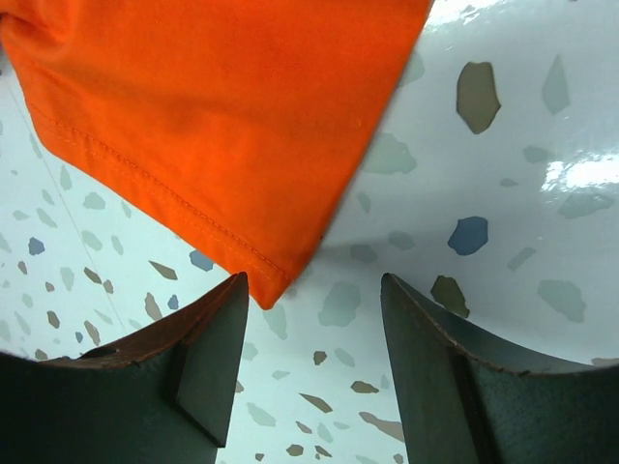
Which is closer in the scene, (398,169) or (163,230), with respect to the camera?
(398,169)

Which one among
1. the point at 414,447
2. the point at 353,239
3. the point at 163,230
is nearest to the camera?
the point at 414,447

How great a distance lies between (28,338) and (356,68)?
327 millimetres

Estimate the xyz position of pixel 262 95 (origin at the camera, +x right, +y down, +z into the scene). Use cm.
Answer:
(-1.9, -4.9, 13.1)

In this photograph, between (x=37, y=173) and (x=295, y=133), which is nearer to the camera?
(x=295, y=133)

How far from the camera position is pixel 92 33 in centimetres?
13.7

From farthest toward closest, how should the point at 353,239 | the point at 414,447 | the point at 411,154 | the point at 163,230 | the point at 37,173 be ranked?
the point at 37,173 > the point at 163,230 > the point at 353,239 > the point at 411,154 > the point at 414,447

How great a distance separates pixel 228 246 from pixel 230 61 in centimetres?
7.6

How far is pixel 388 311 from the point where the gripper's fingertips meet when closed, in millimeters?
31

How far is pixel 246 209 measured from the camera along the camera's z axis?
0.514 ft

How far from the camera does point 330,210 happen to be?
5.71 inches

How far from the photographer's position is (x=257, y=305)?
0.184 metres

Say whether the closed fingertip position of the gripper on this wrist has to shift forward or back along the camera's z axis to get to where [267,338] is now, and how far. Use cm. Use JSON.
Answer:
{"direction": "forward", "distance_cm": 4.2}

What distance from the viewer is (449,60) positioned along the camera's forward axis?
0.369 ft

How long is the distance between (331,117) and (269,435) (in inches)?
7.41

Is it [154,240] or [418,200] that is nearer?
[418,200]

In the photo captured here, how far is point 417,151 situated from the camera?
0.127 meters

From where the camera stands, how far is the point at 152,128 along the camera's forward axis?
15.7 centimetres

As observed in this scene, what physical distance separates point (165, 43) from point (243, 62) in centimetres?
3.1

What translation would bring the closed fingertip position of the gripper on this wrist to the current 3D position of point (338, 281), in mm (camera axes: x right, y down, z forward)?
(11, 1, 11)

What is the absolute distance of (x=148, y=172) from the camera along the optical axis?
170 mm

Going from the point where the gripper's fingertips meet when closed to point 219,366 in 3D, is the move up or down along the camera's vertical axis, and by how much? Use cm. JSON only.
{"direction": "down", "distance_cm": 1.8}

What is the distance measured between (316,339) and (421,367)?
9.0 centimetres

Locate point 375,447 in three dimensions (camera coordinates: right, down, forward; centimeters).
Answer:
(3.0, 10.7, 19.3)

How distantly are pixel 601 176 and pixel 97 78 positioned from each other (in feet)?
0.588

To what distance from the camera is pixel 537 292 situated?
0.130m

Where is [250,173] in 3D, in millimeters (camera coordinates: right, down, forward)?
(-26, -25, 148)
